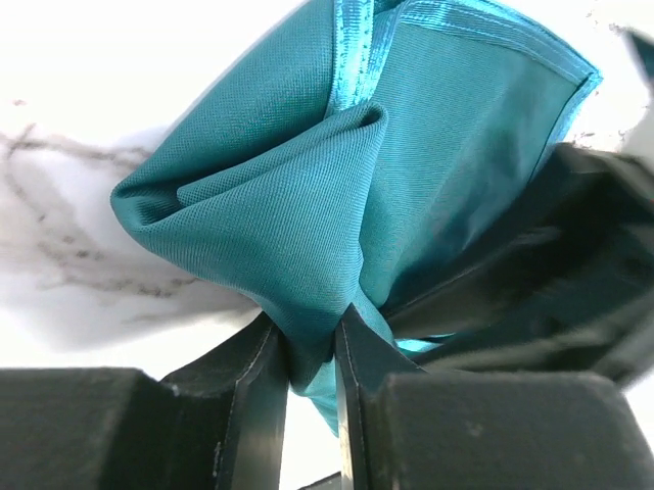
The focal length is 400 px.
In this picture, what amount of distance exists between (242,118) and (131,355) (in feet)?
0.279

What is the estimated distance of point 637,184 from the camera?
13.6 cm

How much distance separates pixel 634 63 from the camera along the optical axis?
22.7 cm

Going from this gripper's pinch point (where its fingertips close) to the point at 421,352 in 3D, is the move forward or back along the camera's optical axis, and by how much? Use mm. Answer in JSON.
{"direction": "forward", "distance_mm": 24}

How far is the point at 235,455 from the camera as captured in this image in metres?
0.061

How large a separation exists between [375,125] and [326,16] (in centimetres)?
3.0

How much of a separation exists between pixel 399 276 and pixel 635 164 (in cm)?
10.1

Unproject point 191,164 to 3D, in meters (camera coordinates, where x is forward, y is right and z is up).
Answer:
(0.100, -0.035, 0.021)

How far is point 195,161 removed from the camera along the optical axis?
100 mm

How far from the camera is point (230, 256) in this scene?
4.09 inches

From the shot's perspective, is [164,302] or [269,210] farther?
[164,302]

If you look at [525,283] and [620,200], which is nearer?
[620,200]

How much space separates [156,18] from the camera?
0.084 meters

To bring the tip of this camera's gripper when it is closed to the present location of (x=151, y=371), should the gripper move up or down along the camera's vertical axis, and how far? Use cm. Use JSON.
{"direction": "down", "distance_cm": 2.4}

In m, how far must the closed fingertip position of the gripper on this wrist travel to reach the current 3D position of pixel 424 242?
0.067

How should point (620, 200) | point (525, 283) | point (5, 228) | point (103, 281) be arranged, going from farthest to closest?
point (525, 283) → point (620, 200) → point (103, 281) → point (5, 228)

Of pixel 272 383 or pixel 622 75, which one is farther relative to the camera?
pixel 622 75

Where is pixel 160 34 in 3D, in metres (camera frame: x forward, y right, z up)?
(0.086, -0.036, 0.047)

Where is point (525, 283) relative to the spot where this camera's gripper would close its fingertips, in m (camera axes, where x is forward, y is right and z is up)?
(0.020, 0.090, 0.005)

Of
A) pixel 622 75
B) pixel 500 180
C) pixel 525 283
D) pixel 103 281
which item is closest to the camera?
pixel 103 281

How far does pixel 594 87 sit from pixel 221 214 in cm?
20.3

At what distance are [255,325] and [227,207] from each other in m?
0.032

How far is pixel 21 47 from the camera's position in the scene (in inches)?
2.91

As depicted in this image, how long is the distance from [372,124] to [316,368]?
0.078 m

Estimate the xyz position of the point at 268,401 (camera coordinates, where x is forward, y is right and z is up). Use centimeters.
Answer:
(9.1, -1.4, -3.5)

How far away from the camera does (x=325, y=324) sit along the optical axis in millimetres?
120

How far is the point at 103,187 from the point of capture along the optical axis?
0.096 m
